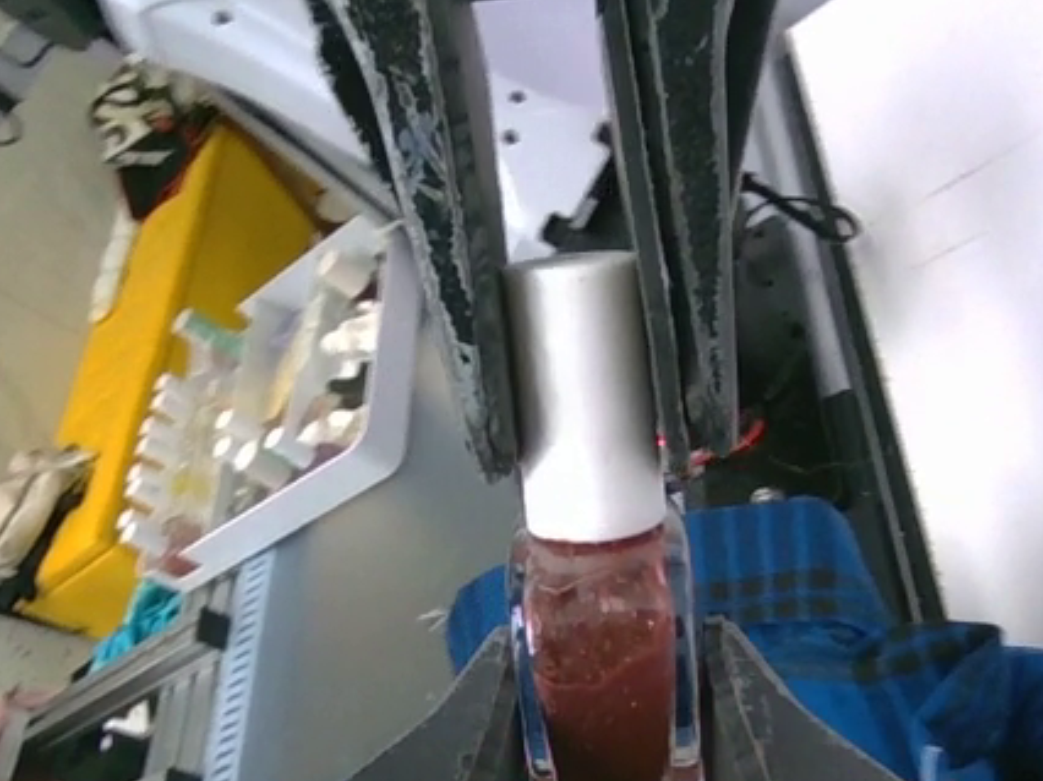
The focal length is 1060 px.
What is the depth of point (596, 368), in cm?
11.0
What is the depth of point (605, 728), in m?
0.11
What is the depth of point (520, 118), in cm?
43.6
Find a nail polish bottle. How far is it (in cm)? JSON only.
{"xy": [598, 559], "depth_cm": 11.4}
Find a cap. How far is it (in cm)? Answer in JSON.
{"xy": [576, 331], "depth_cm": 10.9}
